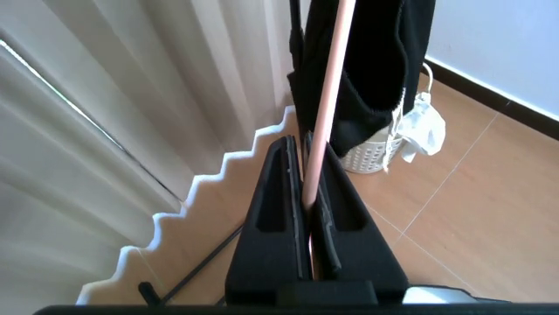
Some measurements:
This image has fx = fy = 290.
Distance from camera: which is greater, point x=28, y=77 or point x=265, y=107? Reply in plain English.
Between point x=265, y=107 and point x=28, y=77, the one that lies farther from the camera is point x=265, y=107.
So how far away from us is point x=193, y=205 in this picture? Reply in plain English.
Point x=193, y=205 is at a depth of 53.9 inches.
Where along the depth axis is point x=463, y=204, counting from the camera? Reply in plain English.
Point x=463, y=204 is at a depth of 47.1 inches.
Give the depth of point x=155, y=185 relative to the camera. Reply in plain English.
Point x=155, y=185 lies at roughly 45.5 inches from the camera.
Order point x=65, y=207 and point x=466, y=166 by distance to the camera: which is closest? Reply in plain English.
When point x=65, y=207 and point x=466, y=166 are compared by distance to the camera, the closer is point x=65, y=207.
